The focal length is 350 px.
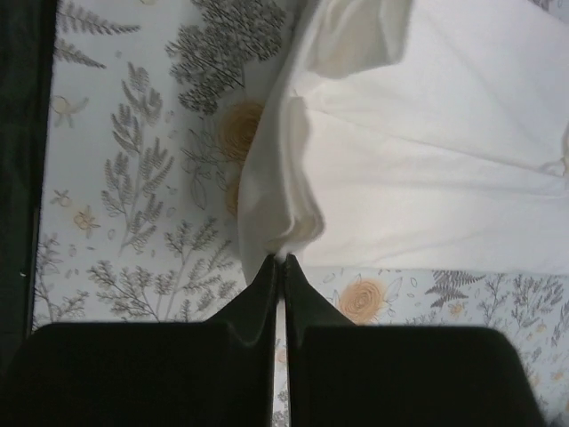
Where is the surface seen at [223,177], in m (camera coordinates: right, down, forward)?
(-0.039, -0.026, 0.225)

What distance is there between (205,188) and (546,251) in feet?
1.24

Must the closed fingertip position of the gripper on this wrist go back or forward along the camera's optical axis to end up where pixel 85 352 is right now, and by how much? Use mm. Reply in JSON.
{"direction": "back", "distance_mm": 117}

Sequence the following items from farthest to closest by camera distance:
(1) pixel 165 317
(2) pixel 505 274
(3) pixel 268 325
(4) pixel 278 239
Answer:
(2) pixel 505 274
(1) pixel 165 317
(4) pixel 278 239
(3) pixel 268 325

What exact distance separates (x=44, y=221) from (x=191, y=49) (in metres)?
0.13

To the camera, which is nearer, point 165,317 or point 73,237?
point 73,237

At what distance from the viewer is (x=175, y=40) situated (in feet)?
0.63

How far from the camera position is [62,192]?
0.634 ft

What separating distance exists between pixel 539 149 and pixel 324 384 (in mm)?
391

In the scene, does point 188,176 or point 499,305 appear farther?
point 499,305

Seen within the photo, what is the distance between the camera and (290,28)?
21.3 centimetres

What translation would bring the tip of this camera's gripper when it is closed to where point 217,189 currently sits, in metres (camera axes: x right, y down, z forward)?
(-0.042, -0.037, 0.076)

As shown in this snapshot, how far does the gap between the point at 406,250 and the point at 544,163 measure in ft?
0.57

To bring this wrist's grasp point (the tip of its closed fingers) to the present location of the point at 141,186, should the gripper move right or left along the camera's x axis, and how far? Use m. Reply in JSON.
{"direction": "left", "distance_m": 0.084}

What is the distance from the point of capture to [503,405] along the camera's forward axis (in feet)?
0.10

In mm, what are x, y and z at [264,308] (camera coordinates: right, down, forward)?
(-5, 23, 89)

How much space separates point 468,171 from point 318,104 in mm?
159

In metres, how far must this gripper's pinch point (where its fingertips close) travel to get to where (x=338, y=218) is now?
0.13

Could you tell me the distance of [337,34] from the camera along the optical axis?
0.21m

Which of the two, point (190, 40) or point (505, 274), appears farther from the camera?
point (505, 274)

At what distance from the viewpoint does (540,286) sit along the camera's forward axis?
398mm

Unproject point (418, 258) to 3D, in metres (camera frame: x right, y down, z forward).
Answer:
(0.119, 0.036, 0.310)

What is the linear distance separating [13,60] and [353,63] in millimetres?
189

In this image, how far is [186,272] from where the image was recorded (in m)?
0.23

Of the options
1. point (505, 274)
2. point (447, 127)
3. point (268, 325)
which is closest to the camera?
point (268, 325)

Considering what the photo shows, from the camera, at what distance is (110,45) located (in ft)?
0.60

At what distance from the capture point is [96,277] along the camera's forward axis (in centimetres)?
21.3
